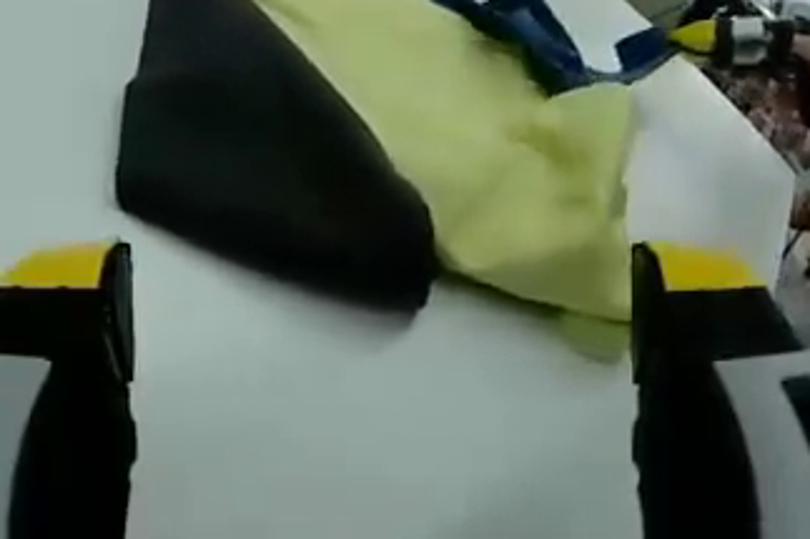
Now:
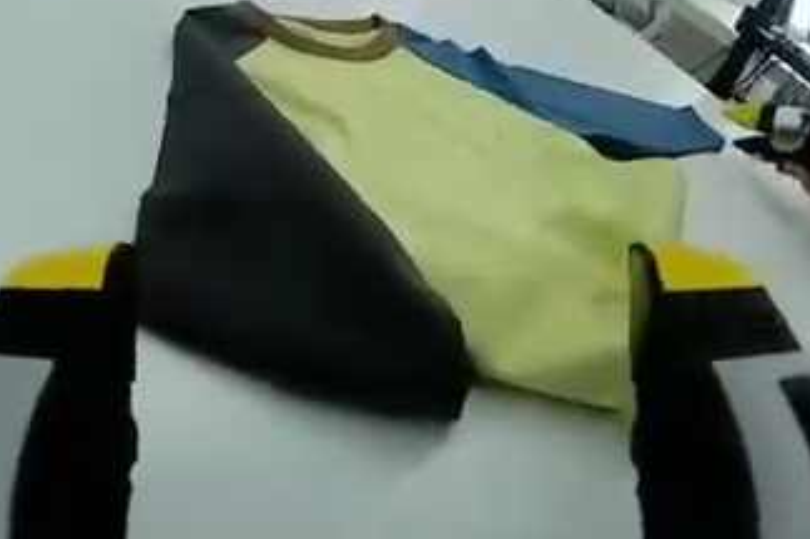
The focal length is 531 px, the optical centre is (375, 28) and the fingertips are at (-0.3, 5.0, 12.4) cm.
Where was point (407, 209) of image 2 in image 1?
[378, 108]
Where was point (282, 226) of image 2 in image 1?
[261, 113]
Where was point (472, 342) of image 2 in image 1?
[440, 236]
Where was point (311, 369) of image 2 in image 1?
[287, 250]
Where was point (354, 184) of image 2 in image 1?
[330, 79]
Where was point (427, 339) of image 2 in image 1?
[400, 227]
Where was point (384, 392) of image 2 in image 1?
[356, 275]
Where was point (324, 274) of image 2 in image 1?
[300, 161]
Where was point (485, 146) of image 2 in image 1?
[450, 59]
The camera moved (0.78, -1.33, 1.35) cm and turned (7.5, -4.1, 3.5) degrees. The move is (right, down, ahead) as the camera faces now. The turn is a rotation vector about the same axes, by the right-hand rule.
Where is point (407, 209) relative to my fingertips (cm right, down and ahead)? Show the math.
Match in image 1: (378, 108)
Lens distortion: too large to triangulate
Depth ≈ 26.1 cm
Right of the camera ≈ 1.6 cm
Down from the camera ≈ 9.3 cm
Offset = (right, down, depth) − fingertips = (1.6, 9.3, 26.1) − (-0.3, 5.0, 12.4) = (1.9, 4.3, 13.7) cm
Is that point where the fingertips would close? no
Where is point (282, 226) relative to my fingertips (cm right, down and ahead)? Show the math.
Match in image 1: (261, 113)
Lens distortion: too large to triangulate
Depth ≈ 19.7 cm
Right of the camera ≈ -3.7 cm
Down from the camera ≈ 7.9 cm
Offset = (right, down, depth) − fingertips = (-3.7, 7.9, 19.7) − (-0.3, 5.0, 12.4) = (-3.4, 2.9, 7.3) cm
Is that point where the fingertips would close? no
